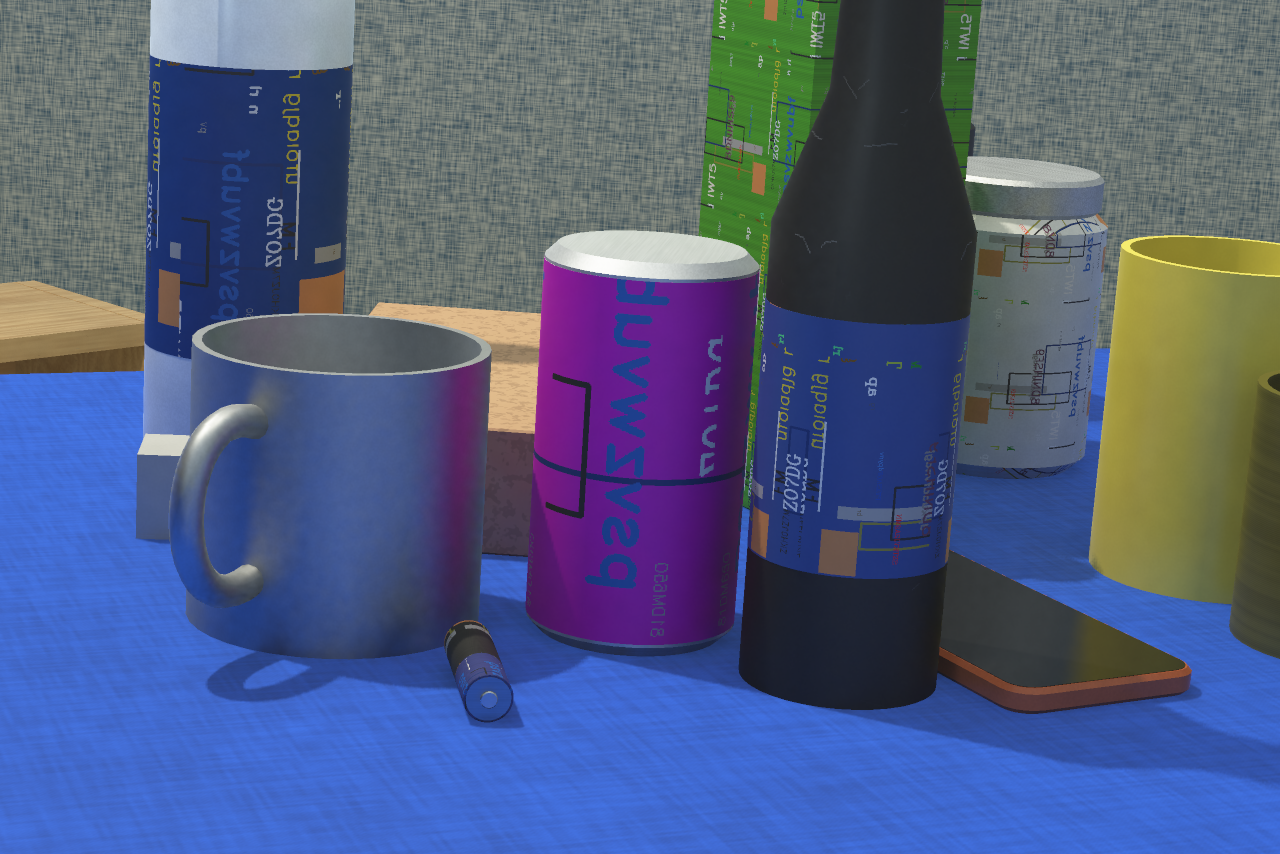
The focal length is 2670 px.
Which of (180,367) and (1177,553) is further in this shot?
(180,367)

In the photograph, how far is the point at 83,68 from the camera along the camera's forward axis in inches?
150.94

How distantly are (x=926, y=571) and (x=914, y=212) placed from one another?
0.107 metres

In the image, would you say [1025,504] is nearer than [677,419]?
No

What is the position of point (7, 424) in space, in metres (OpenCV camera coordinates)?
(-0.249, -0.001, 1.050)

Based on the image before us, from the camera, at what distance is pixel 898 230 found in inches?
29.48

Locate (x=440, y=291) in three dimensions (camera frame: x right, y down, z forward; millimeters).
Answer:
(-292, -199, 3911)

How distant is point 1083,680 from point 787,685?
8.9cm

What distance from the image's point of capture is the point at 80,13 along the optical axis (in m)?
3.816

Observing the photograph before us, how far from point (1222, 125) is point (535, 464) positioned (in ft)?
10.467

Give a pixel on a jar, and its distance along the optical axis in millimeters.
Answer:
(1031,316), 1042 millimeters

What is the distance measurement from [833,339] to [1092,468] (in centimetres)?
36.0

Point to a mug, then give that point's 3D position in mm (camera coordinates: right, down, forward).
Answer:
(332, 484), at (-90, 17, 783)

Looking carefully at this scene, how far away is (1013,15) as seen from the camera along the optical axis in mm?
3822

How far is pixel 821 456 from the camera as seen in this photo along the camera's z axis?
0.765 m

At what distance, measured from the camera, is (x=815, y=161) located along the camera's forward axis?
760 mm

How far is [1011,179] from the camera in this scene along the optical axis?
1037mm

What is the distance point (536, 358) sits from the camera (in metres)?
1.018

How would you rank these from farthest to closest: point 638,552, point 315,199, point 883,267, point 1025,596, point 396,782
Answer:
point 315,199, point 1025,596, point 638,552, point 883,267, point 396,782
